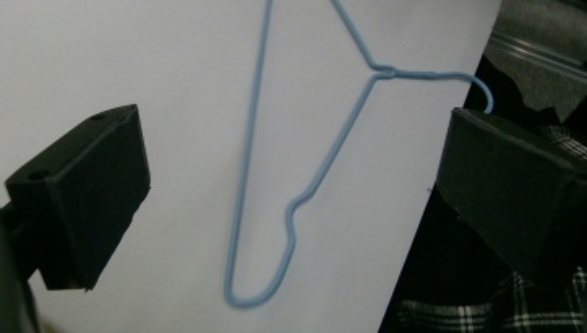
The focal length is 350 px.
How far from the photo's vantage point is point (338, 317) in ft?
0.71

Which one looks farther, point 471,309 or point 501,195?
point 471,309

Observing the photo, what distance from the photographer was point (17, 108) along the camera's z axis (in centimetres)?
26.1

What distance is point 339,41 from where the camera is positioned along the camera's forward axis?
32.4 cm

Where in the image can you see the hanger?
(252, 125)

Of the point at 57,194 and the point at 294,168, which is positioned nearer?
the point at 57,194

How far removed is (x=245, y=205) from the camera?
0.24 metres

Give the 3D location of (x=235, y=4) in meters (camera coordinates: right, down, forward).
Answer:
(-0.057, -0.159, 0.335)

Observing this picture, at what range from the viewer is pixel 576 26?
1.40 metres

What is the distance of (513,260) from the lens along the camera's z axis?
78 millimetres

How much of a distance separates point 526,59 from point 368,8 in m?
1.23

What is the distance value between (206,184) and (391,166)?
0.453ft

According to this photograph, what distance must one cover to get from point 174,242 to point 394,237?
5.81 inches

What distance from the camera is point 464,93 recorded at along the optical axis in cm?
31.0

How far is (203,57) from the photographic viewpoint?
11.86 inches

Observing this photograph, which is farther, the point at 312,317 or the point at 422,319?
the point at 422,319

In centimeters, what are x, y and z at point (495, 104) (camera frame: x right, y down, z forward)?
(22.0, -6.8, 39.5)

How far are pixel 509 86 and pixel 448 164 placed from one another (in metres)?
0.40
